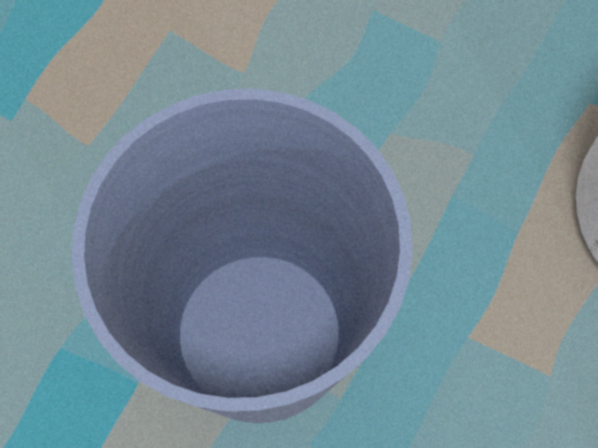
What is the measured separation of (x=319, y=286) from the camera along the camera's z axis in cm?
34.1

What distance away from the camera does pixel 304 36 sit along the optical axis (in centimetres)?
37.7

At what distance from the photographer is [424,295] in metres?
0.343

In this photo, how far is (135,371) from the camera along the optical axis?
238mm

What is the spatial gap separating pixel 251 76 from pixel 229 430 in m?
0.127

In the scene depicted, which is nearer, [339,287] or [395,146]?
[339,287]

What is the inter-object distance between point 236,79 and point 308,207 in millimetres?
86

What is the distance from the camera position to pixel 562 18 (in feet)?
1.244

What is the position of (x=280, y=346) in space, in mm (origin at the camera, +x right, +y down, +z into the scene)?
(-6, 40, 334)

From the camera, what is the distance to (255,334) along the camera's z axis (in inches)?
13.20

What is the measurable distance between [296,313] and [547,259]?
0.285 ft

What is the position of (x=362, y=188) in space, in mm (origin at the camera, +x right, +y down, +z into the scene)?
(17, -9, 270)

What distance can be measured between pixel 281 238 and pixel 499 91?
101 millimetres

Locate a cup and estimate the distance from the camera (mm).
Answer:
(242, 252), 340 mm

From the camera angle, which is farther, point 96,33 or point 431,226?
point 96,33

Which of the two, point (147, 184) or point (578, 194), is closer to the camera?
point (147, 184)

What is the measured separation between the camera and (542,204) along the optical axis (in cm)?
35.4

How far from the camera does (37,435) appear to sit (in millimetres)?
329
